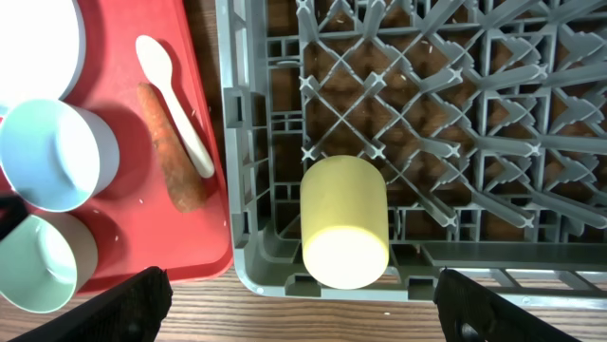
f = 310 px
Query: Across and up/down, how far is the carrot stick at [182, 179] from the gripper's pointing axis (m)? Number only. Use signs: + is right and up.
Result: (-0.120, -0.065)
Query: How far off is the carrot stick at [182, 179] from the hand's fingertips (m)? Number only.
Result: 0.245
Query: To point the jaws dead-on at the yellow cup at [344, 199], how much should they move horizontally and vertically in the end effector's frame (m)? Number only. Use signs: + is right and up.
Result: (0.029, -0.031)
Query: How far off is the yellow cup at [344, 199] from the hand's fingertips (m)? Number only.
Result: 0.114
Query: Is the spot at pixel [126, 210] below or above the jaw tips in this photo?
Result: above
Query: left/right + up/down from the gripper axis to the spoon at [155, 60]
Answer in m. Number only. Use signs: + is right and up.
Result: (-0.153, 0.043)
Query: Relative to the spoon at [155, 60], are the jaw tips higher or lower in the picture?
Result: lower
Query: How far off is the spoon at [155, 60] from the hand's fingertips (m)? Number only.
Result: 0.308
